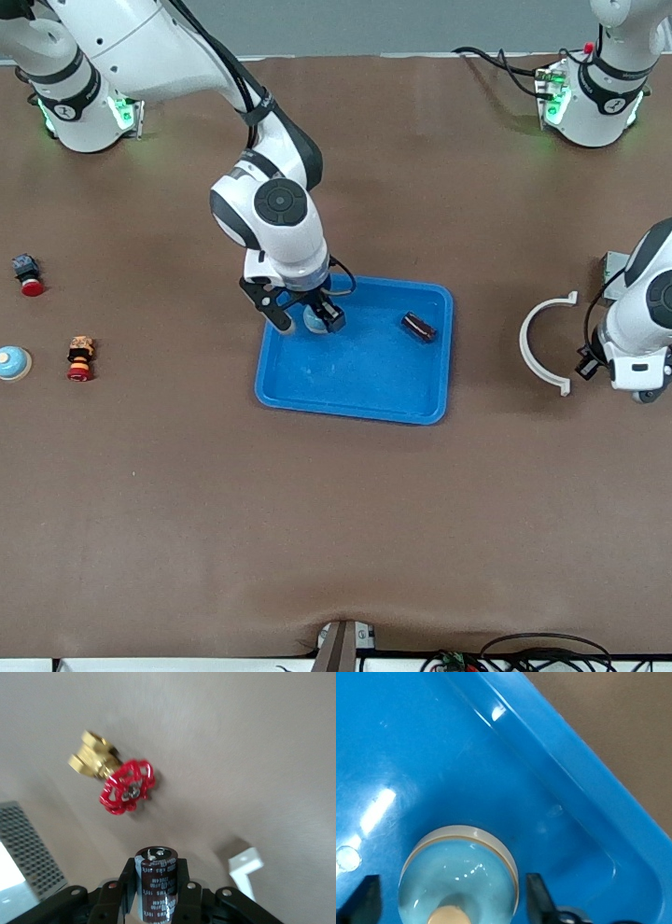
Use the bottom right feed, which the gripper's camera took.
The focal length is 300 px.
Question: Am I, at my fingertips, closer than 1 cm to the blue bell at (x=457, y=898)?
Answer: No

